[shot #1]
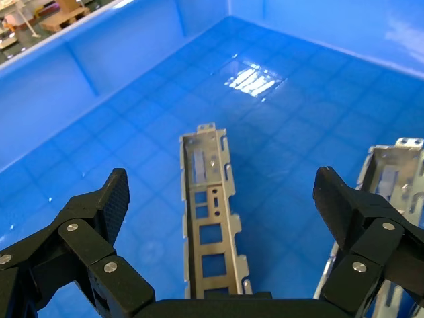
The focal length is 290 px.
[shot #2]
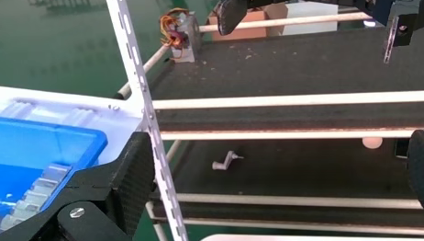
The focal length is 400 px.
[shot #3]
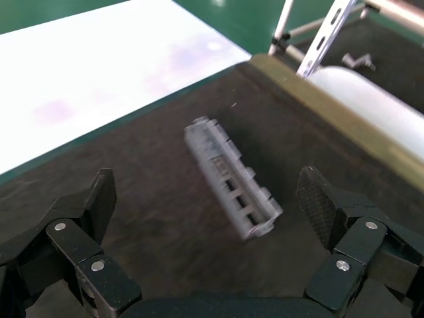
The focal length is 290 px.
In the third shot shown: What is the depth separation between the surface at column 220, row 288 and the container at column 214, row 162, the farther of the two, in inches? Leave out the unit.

2.6

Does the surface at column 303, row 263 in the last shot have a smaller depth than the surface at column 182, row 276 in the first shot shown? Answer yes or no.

No.

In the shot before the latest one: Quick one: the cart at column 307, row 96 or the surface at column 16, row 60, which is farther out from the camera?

surface at column 16, row 60

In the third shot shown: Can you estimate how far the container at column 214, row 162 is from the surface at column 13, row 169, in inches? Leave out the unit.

8.2

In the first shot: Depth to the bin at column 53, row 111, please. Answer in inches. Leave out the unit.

10.0

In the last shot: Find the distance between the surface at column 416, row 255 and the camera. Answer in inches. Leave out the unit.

3.9

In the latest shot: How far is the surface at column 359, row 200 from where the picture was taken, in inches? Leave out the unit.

5.1

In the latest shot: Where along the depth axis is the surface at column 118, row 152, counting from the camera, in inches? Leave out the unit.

12.1

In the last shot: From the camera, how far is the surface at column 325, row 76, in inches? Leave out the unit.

19.5

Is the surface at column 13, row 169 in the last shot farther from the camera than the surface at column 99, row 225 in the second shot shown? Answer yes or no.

Yes.

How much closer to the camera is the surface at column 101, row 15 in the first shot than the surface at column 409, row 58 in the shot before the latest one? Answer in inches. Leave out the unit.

40.6

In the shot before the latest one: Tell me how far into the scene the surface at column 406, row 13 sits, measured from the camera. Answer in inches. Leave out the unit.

9.8

